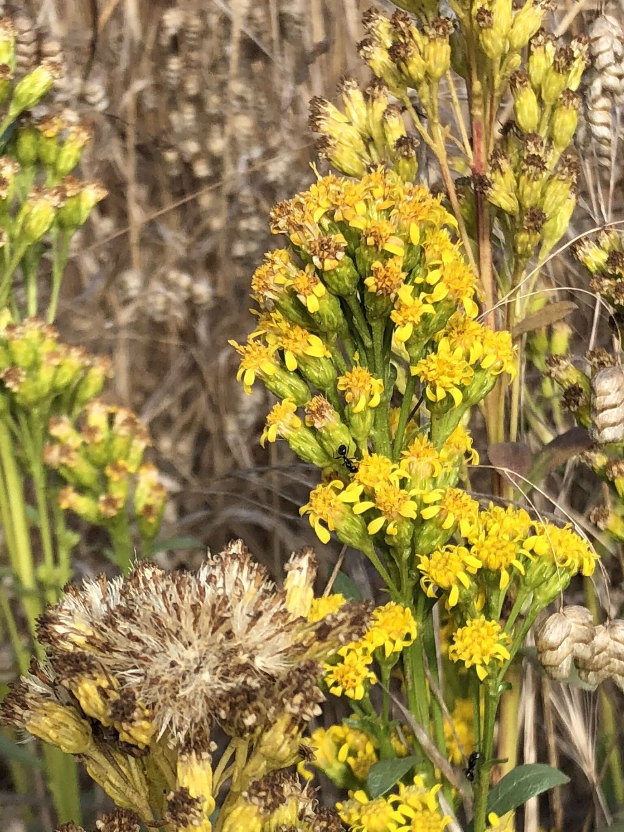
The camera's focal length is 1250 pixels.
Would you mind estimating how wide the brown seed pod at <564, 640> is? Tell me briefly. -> My estimate is 1 centimetre.
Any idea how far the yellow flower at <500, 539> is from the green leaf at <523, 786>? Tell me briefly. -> Around 3 centimetres, point to point.
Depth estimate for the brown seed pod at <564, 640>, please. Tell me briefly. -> Close to 17 centimetres.
